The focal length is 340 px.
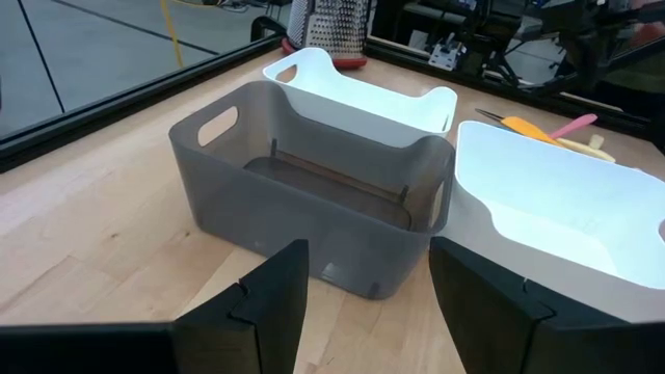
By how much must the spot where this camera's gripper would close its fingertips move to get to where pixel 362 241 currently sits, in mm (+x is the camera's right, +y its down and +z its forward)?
(7, 13, 101)

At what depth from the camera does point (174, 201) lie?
0.950 feet

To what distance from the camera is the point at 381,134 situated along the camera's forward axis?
31.2cm

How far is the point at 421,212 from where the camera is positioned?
0.308 meters

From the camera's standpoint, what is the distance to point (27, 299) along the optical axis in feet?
0.672

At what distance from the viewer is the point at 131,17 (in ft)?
10.818

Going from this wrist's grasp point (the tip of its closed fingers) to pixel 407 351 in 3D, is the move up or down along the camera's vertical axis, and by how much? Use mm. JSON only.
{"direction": "down", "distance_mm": 88}

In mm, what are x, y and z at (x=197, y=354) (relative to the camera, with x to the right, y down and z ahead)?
(-16, 20, 40)

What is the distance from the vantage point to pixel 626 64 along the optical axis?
0.584 meters

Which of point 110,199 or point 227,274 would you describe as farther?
point 110,199

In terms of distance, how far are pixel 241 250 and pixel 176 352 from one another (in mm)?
235

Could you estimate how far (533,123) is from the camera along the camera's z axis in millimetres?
597

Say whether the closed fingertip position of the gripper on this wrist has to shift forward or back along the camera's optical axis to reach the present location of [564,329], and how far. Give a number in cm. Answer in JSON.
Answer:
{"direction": "back", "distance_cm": 5.7}

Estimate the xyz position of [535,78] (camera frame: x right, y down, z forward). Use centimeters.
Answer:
(40.6, -22.7, 67.6)

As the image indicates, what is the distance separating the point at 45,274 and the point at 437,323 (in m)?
0.270

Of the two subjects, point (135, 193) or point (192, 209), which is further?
point (135, 193)

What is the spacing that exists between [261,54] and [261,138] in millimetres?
327

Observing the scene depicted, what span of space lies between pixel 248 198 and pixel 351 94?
0.259 metres

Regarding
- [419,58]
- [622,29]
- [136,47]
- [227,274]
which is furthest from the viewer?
[136,47]

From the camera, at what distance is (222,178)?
22.1cm

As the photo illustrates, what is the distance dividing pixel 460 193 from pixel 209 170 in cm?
17.4

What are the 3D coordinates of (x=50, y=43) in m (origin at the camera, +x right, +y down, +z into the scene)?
(-2.192, -1.136, 2.564)

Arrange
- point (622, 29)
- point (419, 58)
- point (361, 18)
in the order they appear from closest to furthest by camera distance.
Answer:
point (622, 29), point (361, 18), point (419, 58)

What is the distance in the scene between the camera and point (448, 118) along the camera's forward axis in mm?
336

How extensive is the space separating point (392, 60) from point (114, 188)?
59.2cm

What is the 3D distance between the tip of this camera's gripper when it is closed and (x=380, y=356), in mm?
140

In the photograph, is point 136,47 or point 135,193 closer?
point 135,193
